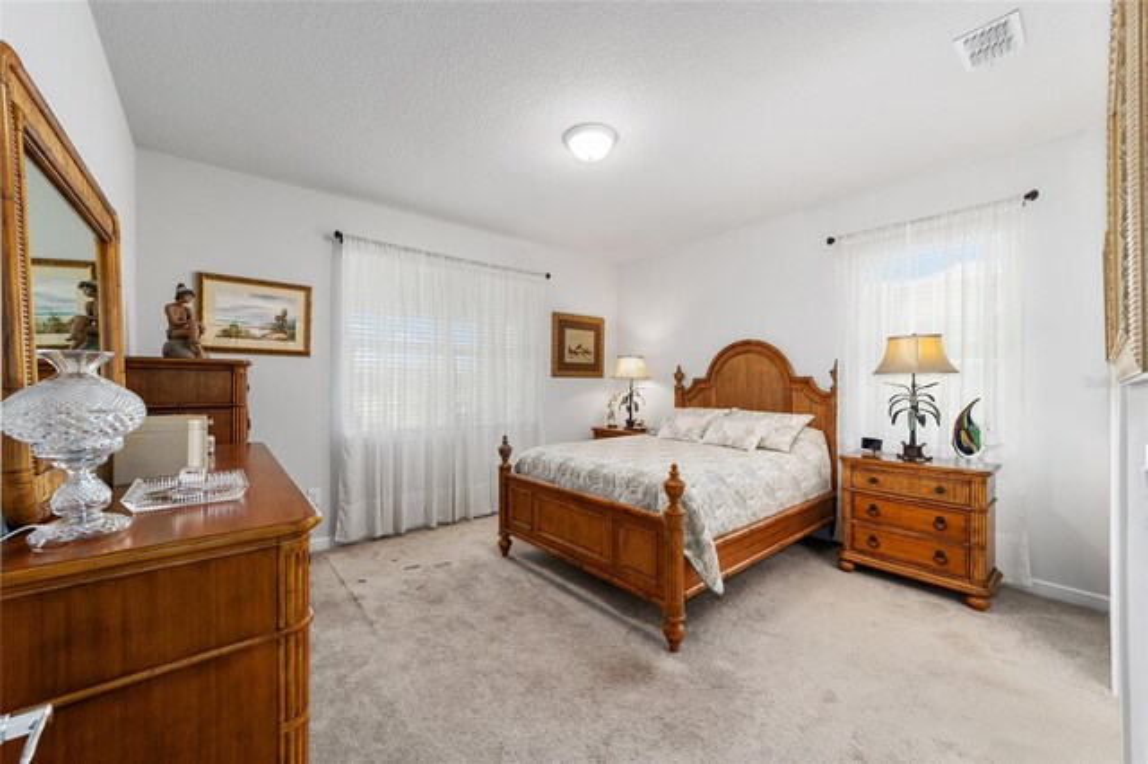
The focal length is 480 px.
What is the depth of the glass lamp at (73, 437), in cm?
90.9
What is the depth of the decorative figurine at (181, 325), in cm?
240.0
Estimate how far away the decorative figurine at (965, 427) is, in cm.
284.4
